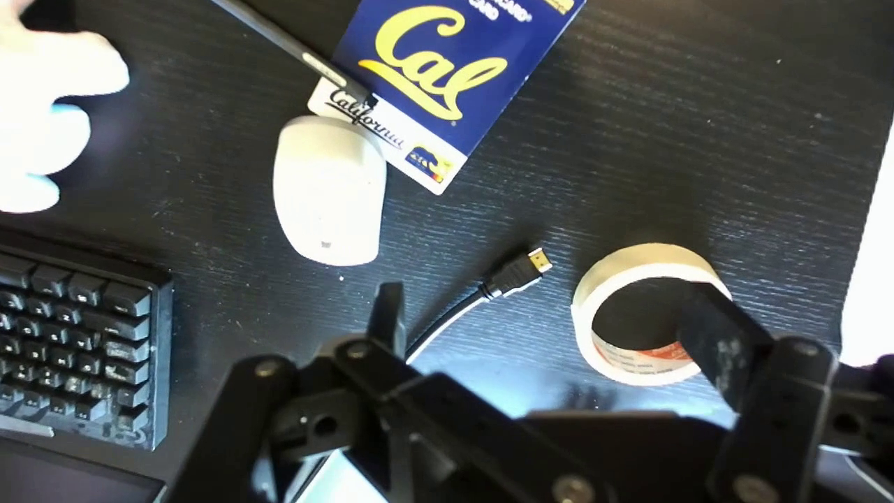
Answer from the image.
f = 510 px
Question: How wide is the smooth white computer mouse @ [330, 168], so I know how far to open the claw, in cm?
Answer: about 6.2 centimetres

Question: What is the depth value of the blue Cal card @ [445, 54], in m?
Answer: about 0.274 metres

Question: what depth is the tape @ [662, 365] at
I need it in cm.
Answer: about 34.2 centimetres

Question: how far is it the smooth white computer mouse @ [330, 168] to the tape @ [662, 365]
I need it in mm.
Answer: about 248 millimetres

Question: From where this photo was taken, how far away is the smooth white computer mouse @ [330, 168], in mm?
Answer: about 278 millimetres

